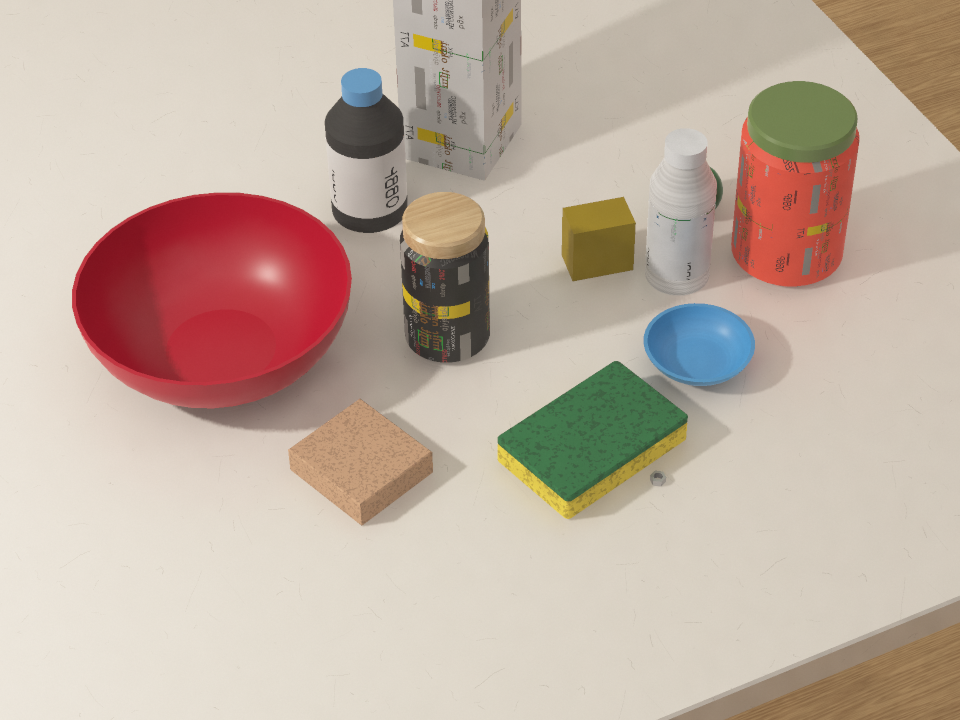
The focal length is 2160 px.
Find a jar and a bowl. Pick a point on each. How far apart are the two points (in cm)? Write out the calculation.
Jar: pixel (445, 277), depth ~ 149.4 cm
Bowl: pixel (699, 344), depth ~ 156.6 cm
Offset in the image plane ~ 18.8 cm
Depth offset = 156.6 - 149.4 = 7.2 cm
Straight-line distance = sqrt(offset in the image plane**2 + depth offset**2) = sqrt(18.8**2 + 7.2**2) = 20.1 cm
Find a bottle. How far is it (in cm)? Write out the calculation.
Pixel: (681, 216)
Edges: (648, 209), (714, 214)
Span in the image = sqrt((714 - 648)**2 + (214 - 209)**2) = 66 px
Real span ~ 4.8 cm
Depth = focal length * real span / span in the image = 2160 * 4.8 / 66 = 157.1 cm
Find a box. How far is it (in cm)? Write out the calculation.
Pixel: (360, 461)
Edges: (319, 428), (403, 494)
Span in the image = sqrt((403 - 319)**2 + (494 - 428)**2) = 107 px
Real span ~ 7.6 cm
Depth = focal length * real span / span in the image = 2160 * 7.6 / 107 = 153.4 cm
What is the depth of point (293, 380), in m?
1.497
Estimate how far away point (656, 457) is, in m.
1.489
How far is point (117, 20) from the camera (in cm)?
185.5
